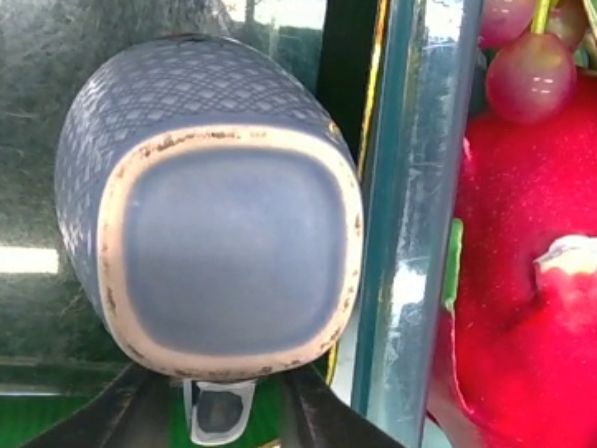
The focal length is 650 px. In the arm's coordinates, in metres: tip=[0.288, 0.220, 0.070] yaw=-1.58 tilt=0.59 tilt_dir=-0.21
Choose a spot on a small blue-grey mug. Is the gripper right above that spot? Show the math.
Small blue-grey mug: pixel (209, 202)
Spot straight below the gripper: (222, 365)
Gap right in the image ~ -0.005 m
Gap up in the image ~ 0.044 m
Image right, in the arm's axes = (cos(yaw), sin(yaw)) = (cos(-1.58), sin(-1.58)) = (-0.009, -1.000)
Image up, in the arm's axes = (-sin(yaw), cos(yaw)) = (1.000, -0.009)
Move = gap right * image right + gap up * image up = -0.005 * (-0.009, -1.000) + 0.044 * (1.000, -0.009) = (0.044, 0.005) m
Target = tip + move = (0.288, 0.220) + (0.044, 0.005) = (0.332, 0.225) m
Distance to move = sqrt(0.044**2 + 0.005**2) = 0.044 m
Lined up (within 0.02 m)? 0.044 >= 0.02, so no
